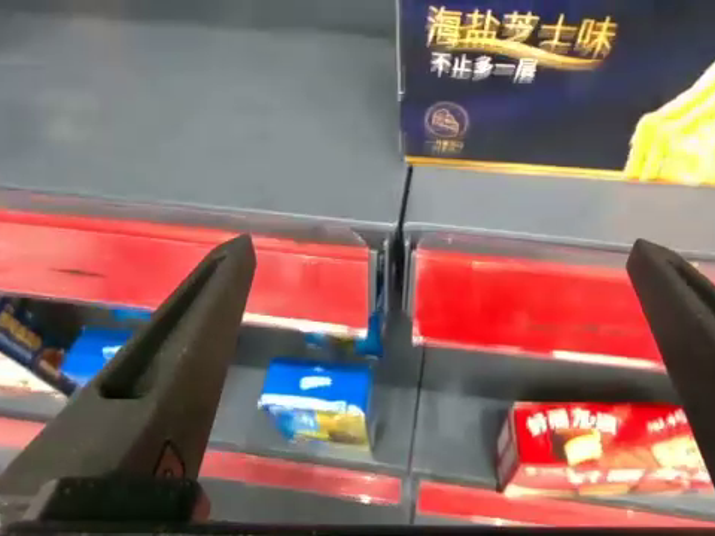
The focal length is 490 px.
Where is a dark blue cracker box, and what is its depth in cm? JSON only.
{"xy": [315, 395], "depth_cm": 45.1}
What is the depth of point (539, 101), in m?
0.180
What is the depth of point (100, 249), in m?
0.203
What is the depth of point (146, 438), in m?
0.070
